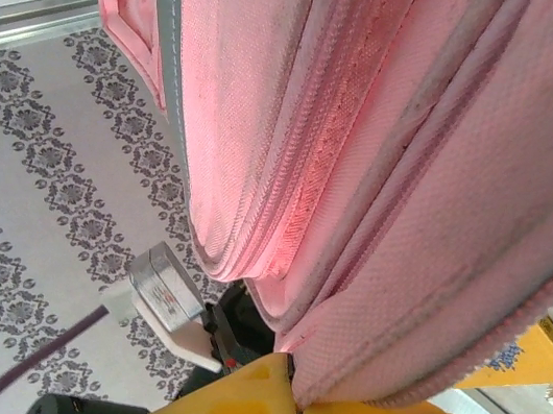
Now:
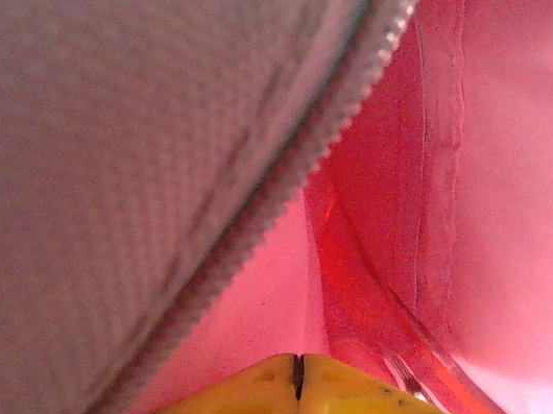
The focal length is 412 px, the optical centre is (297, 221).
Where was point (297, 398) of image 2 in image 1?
on the gripper
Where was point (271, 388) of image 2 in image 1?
on the gripper
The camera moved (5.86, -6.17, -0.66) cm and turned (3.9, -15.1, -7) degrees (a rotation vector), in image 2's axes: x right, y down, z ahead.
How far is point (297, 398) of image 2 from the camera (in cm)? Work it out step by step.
Match in image 1: it moves with the camera, so can't triangulate
Depth ~ 7.0 cm
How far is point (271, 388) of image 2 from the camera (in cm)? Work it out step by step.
Match in image 1: it moves with the camera, so can't triangulate
Depth ~ 7.4 cm
